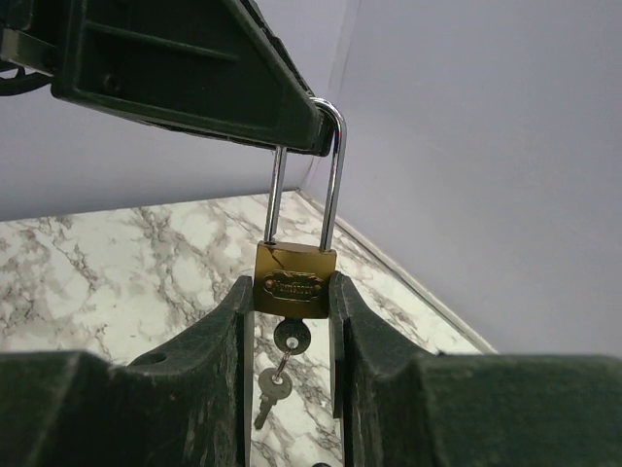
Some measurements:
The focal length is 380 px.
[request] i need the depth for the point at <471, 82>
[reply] about 61.1 centimetres
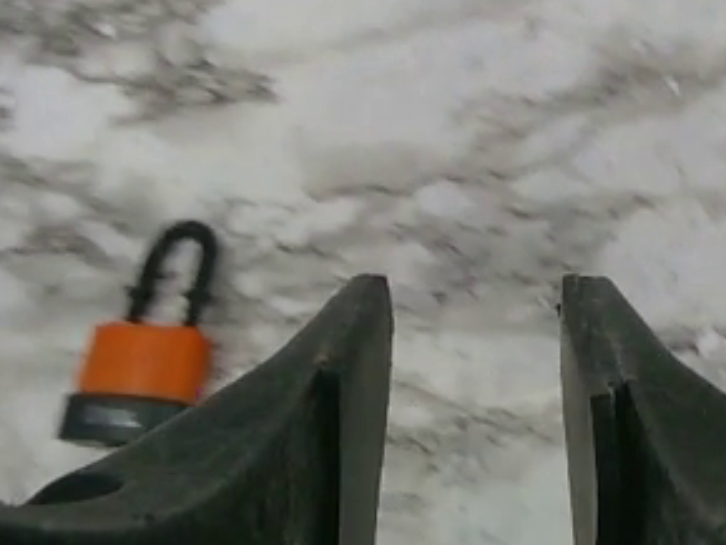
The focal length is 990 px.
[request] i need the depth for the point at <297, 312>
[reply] about 36.3 centimetres
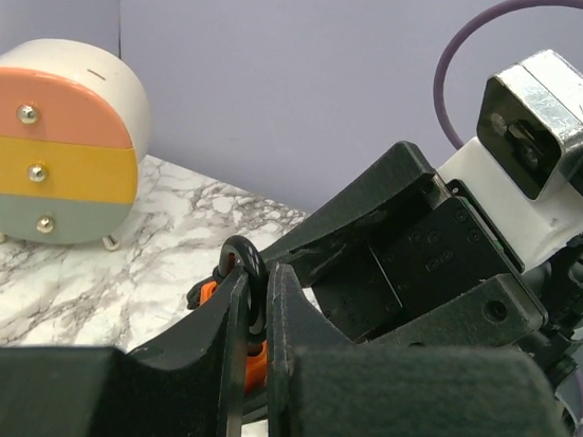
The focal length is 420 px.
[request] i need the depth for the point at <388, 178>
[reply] about 18.3 centimetres
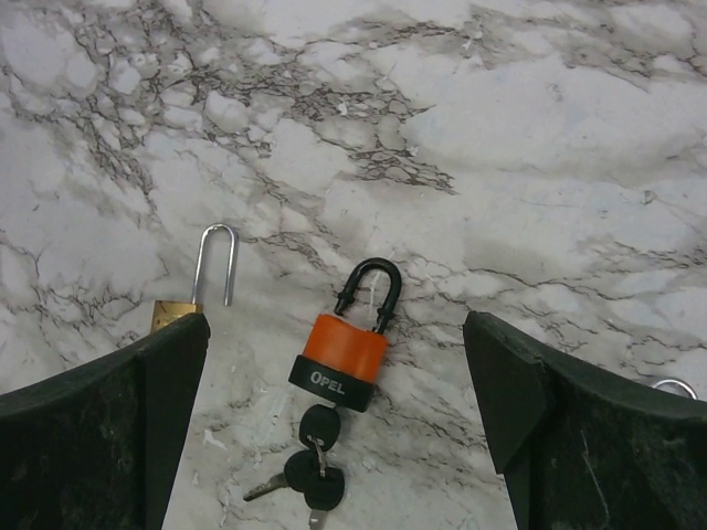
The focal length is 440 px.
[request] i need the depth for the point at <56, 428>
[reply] about 7.2 centimetres
